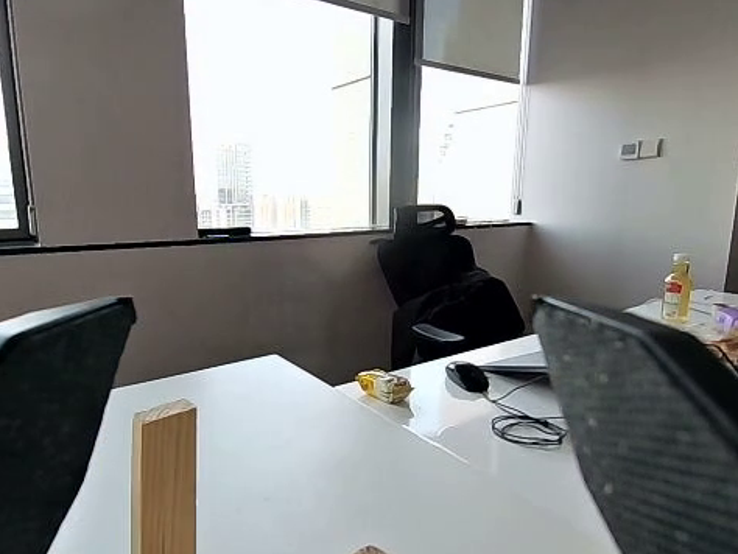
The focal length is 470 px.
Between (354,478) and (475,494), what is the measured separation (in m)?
0.155

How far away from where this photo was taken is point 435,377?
3.160ft

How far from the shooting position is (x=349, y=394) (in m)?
0.869

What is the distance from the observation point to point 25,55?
1.264 metres

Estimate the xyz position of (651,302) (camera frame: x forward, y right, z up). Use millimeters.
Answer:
(1609, 926, -85)

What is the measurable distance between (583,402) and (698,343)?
2.0 centimetres

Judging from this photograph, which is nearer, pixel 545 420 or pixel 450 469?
pixel 450 469

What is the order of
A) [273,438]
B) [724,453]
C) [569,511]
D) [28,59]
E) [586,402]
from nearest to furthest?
[724,453]
[586,402]
[569,511]
[273,438]
[28,59]

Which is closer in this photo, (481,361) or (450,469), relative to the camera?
(450,469)

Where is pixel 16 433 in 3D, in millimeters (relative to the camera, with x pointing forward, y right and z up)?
(62, -48, -21)

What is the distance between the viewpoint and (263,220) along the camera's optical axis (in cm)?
188.6

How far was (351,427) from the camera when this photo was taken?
75.2 cm

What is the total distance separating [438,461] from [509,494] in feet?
0.342

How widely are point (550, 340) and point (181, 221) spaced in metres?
1.619

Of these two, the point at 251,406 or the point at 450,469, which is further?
the point at 251,406

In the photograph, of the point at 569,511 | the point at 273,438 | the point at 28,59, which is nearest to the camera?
the point at 569,511

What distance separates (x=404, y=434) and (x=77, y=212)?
3.970 ft

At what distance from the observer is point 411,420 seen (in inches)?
30.84

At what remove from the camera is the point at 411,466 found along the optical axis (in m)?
0.655

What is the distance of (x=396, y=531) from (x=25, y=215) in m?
1.412

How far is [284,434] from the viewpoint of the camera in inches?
28.47

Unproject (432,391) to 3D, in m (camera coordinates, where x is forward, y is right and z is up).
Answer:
(0.895, 0.118, -0.217)

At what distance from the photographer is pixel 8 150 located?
1.317 meters
